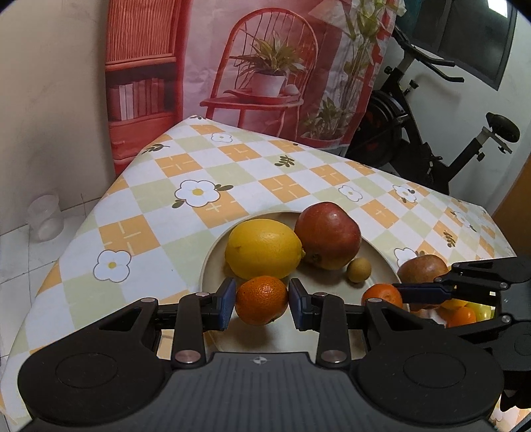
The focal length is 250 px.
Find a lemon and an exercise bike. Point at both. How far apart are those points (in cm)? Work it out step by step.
Lemon: pixel (261, 246), depth: about 19.0 cm
Exercise bike: pixel (378, 144), depth: about 128.8 cm
Offset in the image plane: about 84.7 cm
Depth offset = 128.8 - 19.0 = 109.8 cm
Distance = sqrt(offset in the image plane^2 + depth offset^2) = sqrt(84.7^2 + 109.8^2) = 138.7 cm
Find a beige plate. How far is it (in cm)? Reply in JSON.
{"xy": [279, 336], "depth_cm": 18.4}
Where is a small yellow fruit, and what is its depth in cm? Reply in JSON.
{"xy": [358, 270], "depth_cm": 23.0}
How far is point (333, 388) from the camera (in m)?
0.047
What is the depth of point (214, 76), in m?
0.632
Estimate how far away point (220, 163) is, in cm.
36.1
